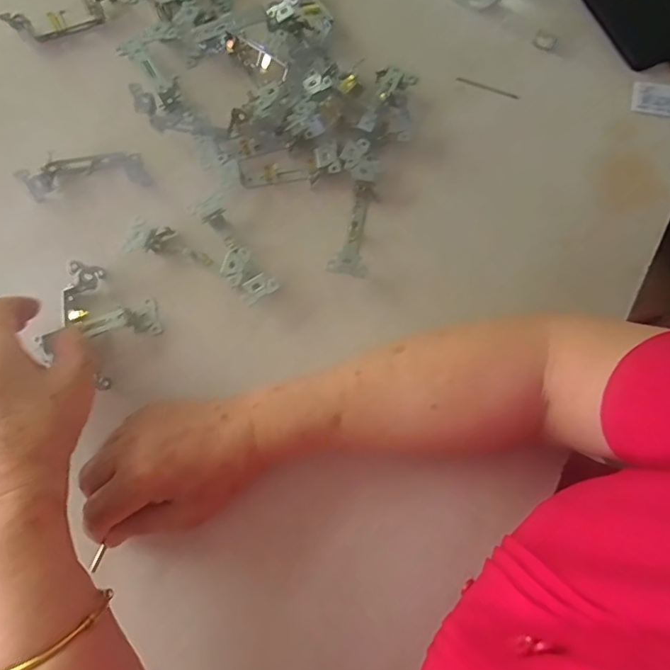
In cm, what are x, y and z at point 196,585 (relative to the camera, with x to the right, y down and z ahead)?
(-10.3, 18.6, 38.6)

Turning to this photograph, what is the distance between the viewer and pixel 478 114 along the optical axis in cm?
44.8

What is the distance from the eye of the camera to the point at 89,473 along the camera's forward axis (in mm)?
358

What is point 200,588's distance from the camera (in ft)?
1.264

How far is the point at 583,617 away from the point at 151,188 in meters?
0.440

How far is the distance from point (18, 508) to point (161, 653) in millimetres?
177

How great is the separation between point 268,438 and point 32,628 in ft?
0.522

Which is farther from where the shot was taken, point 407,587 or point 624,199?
point 624,199

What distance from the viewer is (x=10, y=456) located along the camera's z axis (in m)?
0.291

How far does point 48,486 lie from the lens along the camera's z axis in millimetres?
297

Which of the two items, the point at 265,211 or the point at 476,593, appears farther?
the point at 265,211

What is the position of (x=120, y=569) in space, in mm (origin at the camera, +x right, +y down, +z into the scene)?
(-160, 173, 384)

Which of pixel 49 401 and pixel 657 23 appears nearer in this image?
pixel 49 401

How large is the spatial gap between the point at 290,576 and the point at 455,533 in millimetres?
128

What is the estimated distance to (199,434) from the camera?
1.145 feet

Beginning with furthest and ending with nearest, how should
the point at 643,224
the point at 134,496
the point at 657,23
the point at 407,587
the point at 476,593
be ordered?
the point at 657,23, the point at 643,224, the point at 407,587, the point at 134,496, the point at 476,593

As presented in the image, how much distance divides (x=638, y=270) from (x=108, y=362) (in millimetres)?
461

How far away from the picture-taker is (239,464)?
1.152 feet

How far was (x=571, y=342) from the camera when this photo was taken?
32.5 centimetres

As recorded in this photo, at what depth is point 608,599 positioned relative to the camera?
23.3 centimetres

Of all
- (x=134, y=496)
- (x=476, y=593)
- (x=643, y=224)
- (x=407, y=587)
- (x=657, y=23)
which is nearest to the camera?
(x=476, y=593)

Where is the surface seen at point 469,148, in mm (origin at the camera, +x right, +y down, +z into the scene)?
(125, -173, 441)

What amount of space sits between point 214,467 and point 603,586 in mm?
237
